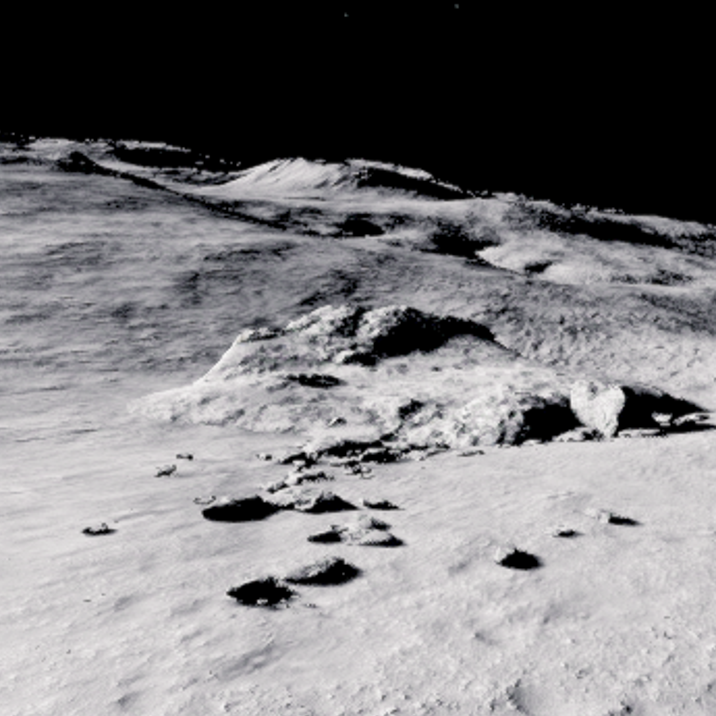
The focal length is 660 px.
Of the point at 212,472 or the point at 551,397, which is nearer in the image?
the point at 212,472

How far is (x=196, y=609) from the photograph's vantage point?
9.98 meters

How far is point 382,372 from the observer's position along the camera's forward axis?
1553 inches

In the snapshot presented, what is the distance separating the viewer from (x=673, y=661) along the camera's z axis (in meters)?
7.92

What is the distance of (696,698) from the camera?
719 centimetres

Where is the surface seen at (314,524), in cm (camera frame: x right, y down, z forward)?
(-81, 328, 1393)

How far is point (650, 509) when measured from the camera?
13.7 meters

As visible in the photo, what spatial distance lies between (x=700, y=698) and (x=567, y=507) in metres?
6.97

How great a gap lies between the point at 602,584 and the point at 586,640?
1.85 metres

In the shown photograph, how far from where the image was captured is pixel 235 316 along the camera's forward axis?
6295cm

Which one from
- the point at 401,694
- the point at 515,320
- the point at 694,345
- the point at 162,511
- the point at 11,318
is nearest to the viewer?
the point at 401,694

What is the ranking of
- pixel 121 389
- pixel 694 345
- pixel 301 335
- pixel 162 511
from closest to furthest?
pixel 162 511
pixel 121 389
pixel 301 335
pixel 694 345

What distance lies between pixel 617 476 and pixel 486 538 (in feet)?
19.8

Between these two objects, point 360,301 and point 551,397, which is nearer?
point 551,397

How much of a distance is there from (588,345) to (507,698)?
57977mm

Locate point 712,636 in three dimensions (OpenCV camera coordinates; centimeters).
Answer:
(450, 347, 844)

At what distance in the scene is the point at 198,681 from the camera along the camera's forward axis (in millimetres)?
7989

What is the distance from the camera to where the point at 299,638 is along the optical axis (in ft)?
29.2

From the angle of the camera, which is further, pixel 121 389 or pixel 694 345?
pixel 694 345

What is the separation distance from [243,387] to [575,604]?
24.3m

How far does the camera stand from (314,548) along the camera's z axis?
12.3m

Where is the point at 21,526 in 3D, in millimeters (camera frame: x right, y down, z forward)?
(-6796, 3347, 14633)

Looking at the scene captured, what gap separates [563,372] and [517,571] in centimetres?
2956
